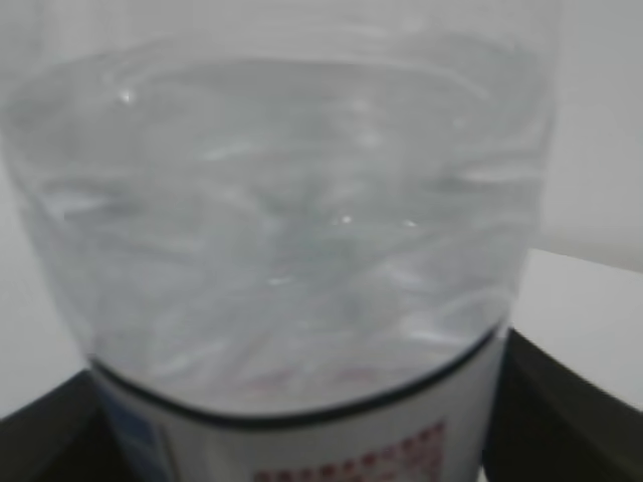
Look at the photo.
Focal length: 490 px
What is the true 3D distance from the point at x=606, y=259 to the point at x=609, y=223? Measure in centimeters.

Somewhere around 2.4 centimeters.

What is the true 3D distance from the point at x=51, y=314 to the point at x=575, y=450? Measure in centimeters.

Somewhere around 25.5 centimeters.

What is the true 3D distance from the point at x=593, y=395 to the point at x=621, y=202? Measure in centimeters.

Somewhere around 22.9 centimeters.

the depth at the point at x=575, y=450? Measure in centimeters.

6.8 centimeters, roughly.

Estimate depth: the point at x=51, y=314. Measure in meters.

I'd estimate 0.254 meters.

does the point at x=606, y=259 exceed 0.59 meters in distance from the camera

no

